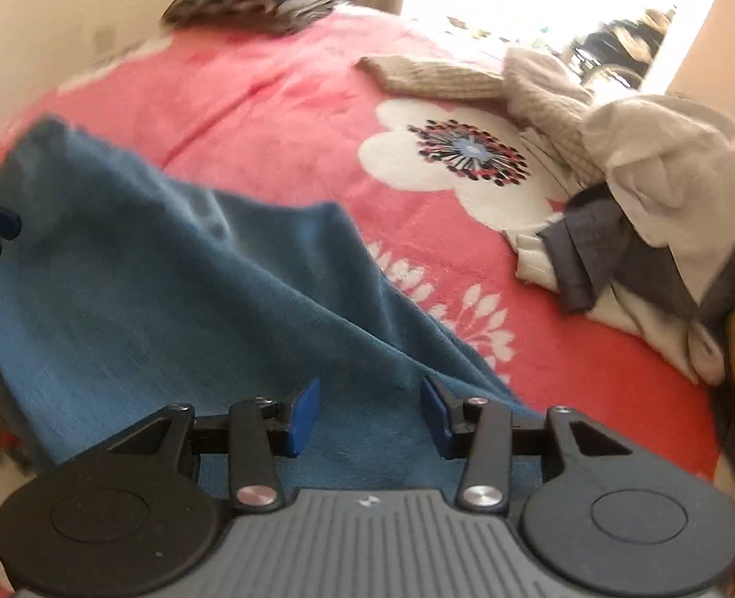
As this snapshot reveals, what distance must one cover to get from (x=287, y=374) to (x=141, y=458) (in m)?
0.120

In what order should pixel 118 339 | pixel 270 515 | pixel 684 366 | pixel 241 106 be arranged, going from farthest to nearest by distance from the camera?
pixel 241 106, pixel 684 366, pixel 118 339, pixel 270 515

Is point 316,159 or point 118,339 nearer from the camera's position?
point 118,339

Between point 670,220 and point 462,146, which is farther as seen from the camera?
point 462,146

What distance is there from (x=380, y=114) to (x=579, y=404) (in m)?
0.374

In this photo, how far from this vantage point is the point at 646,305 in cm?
26.5

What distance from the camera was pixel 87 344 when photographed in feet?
0.537

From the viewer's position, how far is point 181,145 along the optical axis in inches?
12.89

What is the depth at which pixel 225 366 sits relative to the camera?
0.593ft

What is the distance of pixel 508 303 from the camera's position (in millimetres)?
268

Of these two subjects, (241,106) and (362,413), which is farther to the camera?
(241,106)

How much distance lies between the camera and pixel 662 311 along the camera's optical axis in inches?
10.21

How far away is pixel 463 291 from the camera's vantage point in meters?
0.267

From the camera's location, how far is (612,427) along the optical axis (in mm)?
213

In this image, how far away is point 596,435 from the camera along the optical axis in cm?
7.5

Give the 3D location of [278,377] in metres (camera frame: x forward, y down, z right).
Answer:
(0.181, 0.038, -0.044)

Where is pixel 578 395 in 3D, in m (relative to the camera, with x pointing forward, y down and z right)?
(0.225, 0.064, 0.143)

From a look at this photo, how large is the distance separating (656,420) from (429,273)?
21.6 cm

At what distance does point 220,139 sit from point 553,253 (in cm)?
33.0

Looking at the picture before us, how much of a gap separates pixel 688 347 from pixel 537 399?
18.5cm

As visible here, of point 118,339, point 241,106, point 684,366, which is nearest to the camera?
point 118,339

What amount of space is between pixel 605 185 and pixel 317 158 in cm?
29.1

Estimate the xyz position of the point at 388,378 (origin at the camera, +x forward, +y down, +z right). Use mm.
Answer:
(179, 38, 10)
